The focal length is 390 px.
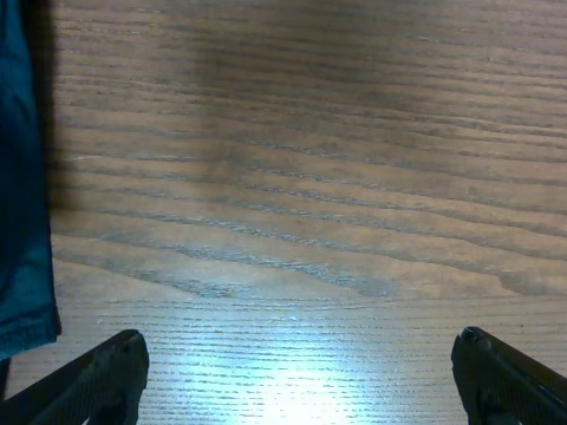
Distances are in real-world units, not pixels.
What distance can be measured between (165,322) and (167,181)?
0.241ft

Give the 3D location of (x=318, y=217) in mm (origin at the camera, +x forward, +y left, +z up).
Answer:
(201, -18, -3)

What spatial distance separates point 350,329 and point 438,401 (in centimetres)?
6.7

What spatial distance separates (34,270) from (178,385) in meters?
0.09

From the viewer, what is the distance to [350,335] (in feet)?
0.68

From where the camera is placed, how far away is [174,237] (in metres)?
0.20

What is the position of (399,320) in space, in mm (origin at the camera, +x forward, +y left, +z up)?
(206, -64, -59)

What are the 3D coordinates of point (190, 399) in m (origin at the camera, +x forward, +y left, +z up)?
(0.205, 0.049, -0.100)

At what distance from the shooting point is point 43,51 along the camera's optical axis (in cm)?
19.0

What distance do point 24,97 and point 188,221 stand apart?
89mm

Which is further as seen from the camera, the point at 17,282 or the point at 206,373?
the point at 206,373

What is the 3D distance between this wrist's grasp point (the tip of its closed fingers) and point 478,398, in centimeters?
4.2

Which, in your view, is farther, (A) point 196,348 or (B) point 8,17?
(A) point 196,348

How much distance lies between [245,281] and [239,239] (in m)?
0.02

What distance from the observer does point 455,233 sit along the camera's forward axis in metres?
0.20

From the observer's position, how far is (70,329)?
20.0 cm

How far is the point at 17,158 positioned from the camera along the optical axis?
0.567 ft

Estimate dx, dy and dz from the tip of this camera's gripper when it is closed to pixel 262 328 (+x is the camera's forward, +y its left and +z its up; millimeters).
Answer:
(109, 14, -28)

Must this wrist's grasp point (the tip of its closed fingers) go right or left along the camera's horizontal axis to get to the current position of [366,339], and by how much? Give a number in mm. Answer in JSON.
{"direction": "right", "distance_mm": 42}

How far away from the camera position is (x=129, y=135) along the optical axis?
194mm

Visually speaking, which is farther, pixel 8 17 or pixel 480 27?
pixel 480 27

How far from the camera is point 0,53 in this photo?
163 millimetres

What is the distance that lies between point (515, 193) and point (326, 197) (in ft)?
0.34

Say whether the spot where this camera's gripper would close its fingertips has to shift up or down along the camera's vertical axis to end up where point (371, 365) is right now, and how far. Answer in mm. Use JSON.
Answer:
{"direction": "down", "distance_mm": 50}

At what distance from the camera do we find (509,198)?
203mm
